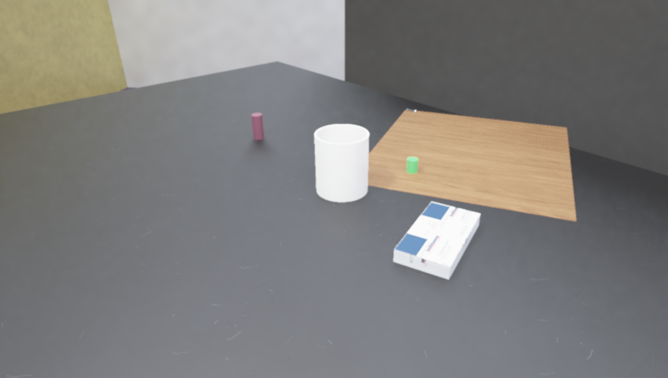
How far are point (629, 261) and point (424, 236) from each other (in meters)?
0.273

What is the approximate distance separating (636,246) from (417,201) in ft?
1.032

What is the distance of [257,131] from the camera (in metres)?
1.001

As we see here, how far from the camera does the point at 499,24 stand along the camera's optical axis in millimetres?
1341

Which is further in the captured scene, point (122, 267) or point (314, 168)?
point (314, 168)

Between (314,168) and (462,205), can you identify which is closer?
(462,205)

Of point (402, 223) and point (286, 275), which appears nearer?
point (286, 275)

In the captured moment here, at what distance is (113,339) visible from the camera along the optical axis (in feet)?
1.656

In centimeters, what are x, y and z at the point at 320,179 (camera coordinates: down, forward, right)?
(-1.6, 76.5, -2.3)

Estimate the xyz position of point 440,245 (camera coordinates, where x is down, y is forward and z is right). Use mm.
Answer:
(75, 614, 143)

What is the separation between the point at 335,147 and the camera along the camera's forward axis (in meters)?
0.719

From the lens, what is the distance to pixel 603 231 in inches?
26.69

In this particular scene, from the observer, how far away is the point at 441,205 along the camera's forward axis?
0.708 meters

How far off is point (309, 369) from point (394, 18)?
1431 millimetres

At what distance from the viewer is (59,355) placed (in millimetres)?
485

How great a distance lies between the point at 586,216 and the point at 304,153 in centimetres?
51.9

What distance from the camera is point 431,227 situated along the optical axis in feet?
2.144
